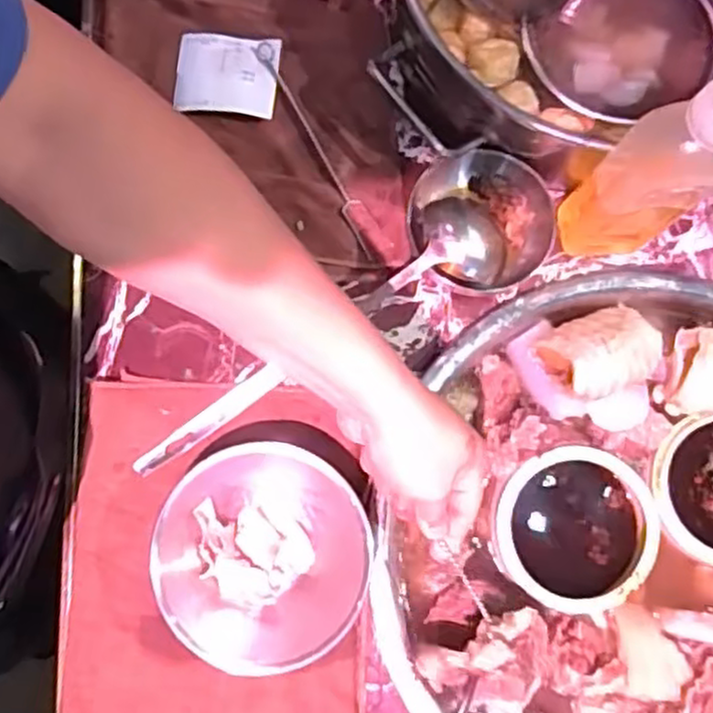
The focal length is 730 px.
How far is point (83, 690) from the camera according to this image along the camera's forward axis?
532 mm

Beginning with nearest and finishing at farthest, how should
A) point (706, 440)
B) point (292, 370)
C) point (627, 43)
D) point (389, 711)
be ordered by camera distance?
point (292, 370), point (389, 711), point (706, 440), point (627, 43)

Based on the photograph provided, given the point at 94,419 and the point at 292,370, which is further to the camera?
the point at 94,419

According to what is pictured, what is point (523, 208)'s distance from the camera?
0.605 m

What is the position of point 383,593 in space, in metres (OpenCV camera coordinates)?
(0.019, 0.176, 0.549)

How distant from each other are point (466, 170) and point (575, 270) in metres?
0.124

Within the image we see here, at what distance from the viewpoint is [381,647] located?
0.551 m

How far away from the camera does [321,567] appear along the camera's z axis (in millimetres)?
563

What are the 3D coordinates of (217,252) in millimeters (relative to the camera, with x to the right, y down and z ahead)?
(-71, -53, 370)

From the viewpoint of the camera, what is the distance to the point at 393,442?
43.9 centimetres

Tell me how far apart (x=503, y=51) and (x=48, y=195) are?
0.519 metres

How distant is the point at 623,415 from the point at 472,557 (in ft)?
0.542

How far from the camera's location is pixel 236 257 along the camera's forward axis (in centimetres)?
37.7

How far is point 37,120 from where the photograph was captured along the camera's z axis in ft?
1.063

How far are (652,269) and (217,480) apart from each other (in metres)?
0.394

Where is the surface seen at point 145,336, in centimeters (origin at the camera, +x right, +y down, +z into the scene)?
(-17.1, -1.6, 58.8)

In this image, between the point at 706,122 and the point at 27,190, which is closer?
the point at 27,190

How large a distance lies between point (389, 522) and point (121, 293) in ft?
0.925

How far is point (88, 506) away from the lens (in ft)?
1.827

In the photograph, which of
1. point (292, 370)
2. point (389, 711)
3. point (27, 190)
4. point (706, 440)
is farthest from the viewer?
point (706, 440)

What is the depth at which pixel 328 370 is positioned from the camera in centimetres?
42.3

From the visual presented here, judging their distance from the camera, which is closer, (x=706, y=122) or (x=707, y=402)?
(x=706, y=122)

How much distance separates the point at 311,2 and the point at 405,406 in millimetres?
405
